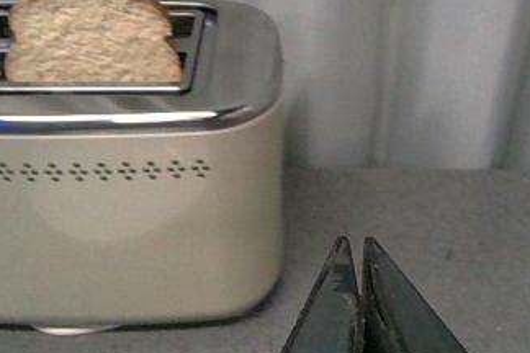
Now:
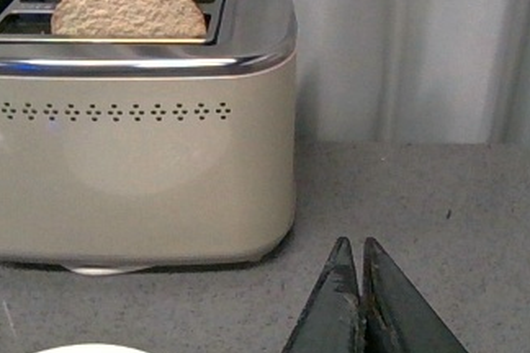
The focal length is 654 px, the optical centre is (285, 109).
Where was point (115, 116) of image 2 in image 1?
[78, 176]
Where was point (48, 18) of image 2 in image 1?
[2, 59]
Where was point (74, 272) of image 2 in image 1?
[42, 331]
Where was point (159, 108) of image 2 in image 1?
[128, 167]
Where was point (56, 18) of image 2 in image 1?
[10, 60]
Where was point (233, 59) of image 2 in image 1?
[211, 112]
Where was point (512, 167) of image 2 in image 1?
[516, 196]
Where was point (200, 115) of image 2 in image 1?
[175, 173]
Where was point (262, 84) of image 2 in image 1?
[245, 138]
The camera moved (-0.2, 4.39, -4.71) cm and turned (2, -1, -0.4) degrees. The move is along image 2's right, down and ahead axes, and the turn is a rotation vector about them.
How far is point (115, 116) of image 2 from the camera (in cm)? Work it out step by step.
Match in image 1: (78, 176)
Lens distortion: small
Without the rotation = (78, 176) rotated by (-2, 1, 0.4) degrees = (89, 197)
Shift in y = 197 - 116 = 81 px
Pixels from centre = 197 - 109 = 88 px
Depth = (focal length * move down - pixels from centre * move ahead) / shift = (654 * 4.39 - 88 * (-4.71)) / 81 = (2871.06 - (-414.48)) / 81 = 3285.54 / 81 = 40.6 cm
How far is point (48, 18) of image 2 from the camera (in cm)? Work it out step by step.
Match in image 1: (2, 59)
Lens distortion: small
Without the rotation = (2, 59) rotated by (-2, 1, 0.4) degrees = (16, 80)
Shift in y = 80 - 18 = 62 px
Pixels from centre = 80 - 109 = -29 px
Depth = (focal length * move down - pixels from centre * move ahead) / shift = (654 * 4.39 - (-29) * (-4.71)) / 62 = (2871.06 - 136.59) / 62 = 2734.47 / 62 = 44.1 cm
